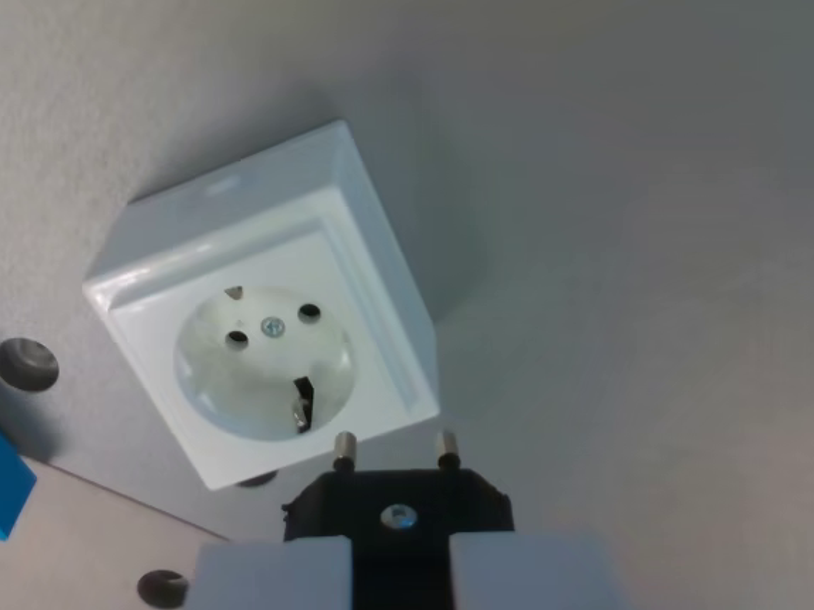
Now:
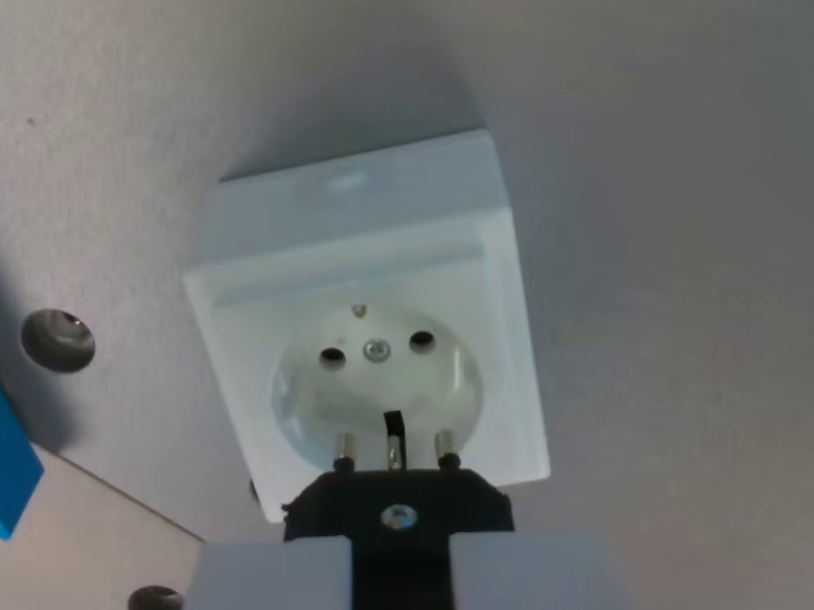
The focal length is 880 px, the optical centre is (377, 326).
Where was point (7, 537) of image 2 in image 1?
[5, 538]
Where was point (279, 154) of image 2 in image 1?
[173, 173]
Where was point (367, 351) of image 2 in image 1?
[265, 329]
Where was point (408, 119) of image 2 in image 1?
[274, 123]
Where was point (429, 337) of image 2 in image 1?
[316, 309]
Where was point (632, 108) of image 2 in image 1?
[465, 79]
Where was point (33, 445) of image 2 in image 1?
[23, 458]
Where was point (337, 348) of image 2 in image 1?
[239, 330]
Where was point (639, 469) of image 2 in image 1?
[559, 399]
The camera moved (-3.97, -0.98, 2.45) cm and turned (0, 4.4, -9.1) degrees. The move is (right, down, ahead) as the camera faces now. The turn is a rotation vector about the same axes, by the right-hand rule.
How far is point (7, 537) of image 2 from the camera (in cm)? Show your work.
Match in image 1: (5, 538)
Lens distortion: small
With the camera's turn undone = (5, 538) rotated by (0, -4.4, 9.1) degrees = (-108, 477)
Shift in x = -108 - 7 = -115 px
Pixels from centre = -108 - 377 = -485 px
Depth = (focal length × move right - pixels from centre × move ahead) / shift = (880 × (-3.97) - (-485) × 2.45) / (-115) = (-3493.6 - (-1188.25)) / (-115) = -2305.35 / (-115) = 20.0 cm
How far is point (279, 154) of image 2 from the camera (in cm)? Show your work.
Match in image 1: (173, 173)
Lens distortion: small
With the camera's turn undone = (173, 173) rotated by (0, -4.4, 9.1) degrees = (128, 134)
Shift in x = 128 - 279 = -151 px
Pixels from centre = 128 - 377 = -249 px
Depth = (focal length × move right - pixels from centre × move ahead) / shift = (880 × (-3.97) - (-249) × 2.45) / (-151) = (-3493.6 - (-610.05)) / (-151) = -2883.55 / (-151) = 19.1 cm
